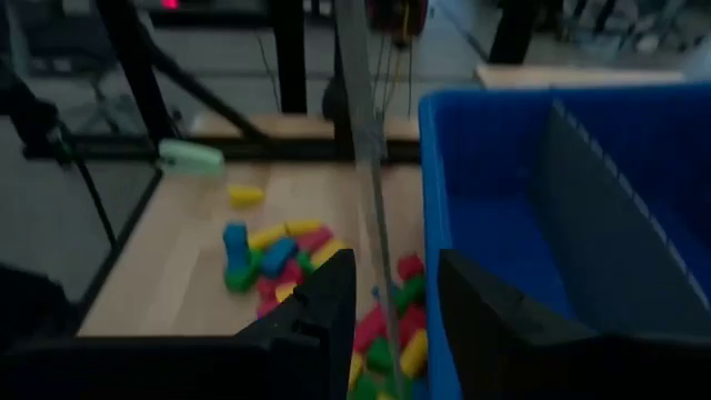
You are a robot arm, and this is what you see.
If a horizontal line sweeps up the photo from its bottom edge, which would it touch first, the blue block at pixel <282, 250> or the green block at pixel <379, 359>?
The green block
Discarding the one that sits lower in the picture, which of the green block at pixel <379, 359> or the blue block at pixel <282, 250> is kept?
The blue block
